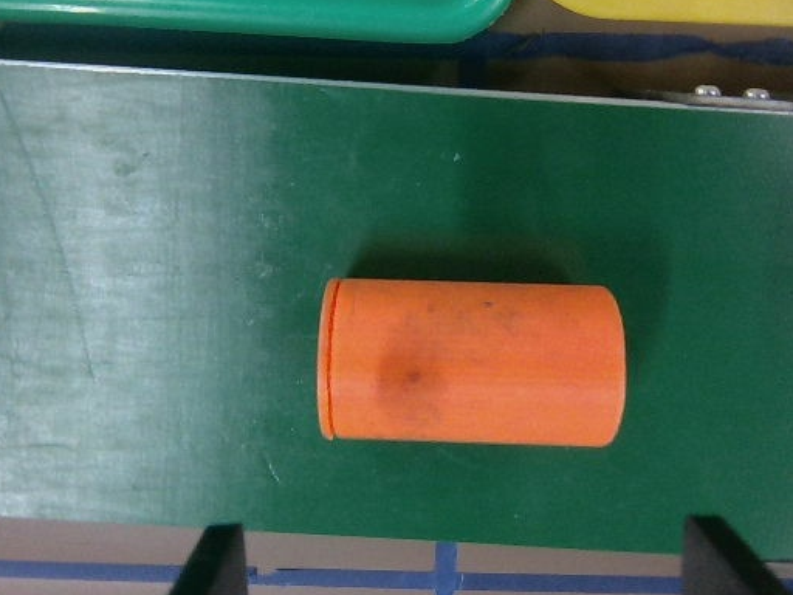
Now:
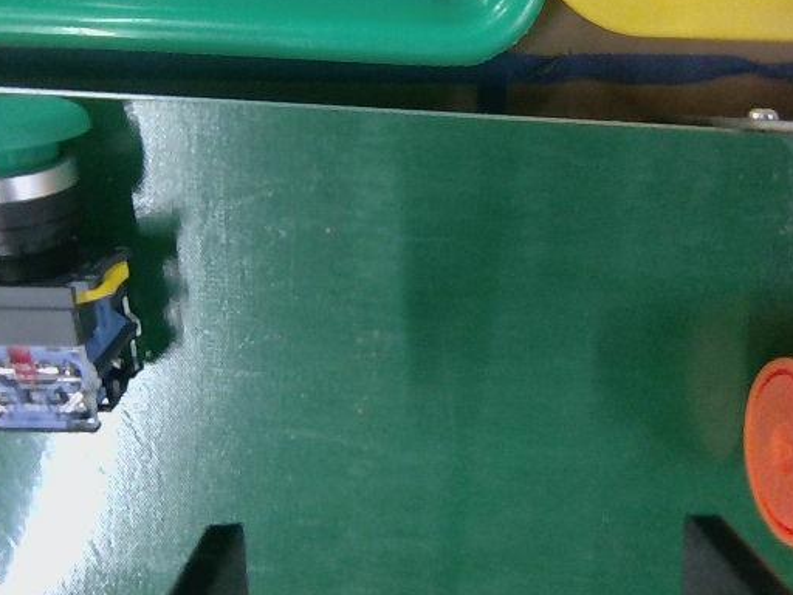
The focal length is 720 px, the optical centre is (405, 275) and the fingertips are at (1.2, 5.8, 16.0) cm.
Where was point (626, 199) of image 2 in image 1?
[593, 166]
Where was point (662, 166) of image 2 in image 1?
[618, 137]
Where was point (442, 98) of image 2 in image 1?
[428, 73]
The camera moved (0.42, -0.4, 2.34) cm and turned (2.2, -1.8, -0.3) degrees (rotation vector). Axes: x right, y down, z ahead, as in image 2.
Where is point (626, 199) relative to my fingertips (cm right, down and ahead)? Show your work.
In image 1: (593, 166)
Lens distortion: small
Without the rotation = (593, 166) rotated by (-2.2, 1.8, 0.3) degrees = (617, 194)
Parallax in x = 617 − 626 = -9 px, too small to triangulate
Depth ≈ 18.2 cm
Right of the camera = (x − centre x) × depth / focal length = (626 − 405) × 18.2 / 720 = 5.6 cm
Down from the camera = (y − centre y) × depth / focal length = (199 − 275) × 18.2 / 720 = -1.9 cm
Offset = (right, down, depth) − fingertips = (5.6, -1.9, 18.2) − (1.2, 5.8, 16.0) = (4.4, -7.7, 2.2) cm
Between the fingers? no
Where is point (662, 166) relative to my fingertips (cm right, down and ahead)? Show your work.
In image 1: (618, 137)
Lens distortion: small, but the shift is too small to rely on once the turn is undone
Depth ≈ 17.9 cm
Right of the camera = (x − centre x) × depth / focal length = (662 − 405) × 17.9 / 720 = 6.4 cm
Down from the camera = (y − centre y) × depth / focal length = (166 − 275) × 17.9 / 720 = -2.7 cm
Offset = (right, down, depth) − fingertips = (6.4, -2.7, 17.9) − (1.2, 5.8, 16.0) = (5.2, -8.5, 1.9) cm
Between the fingers? no
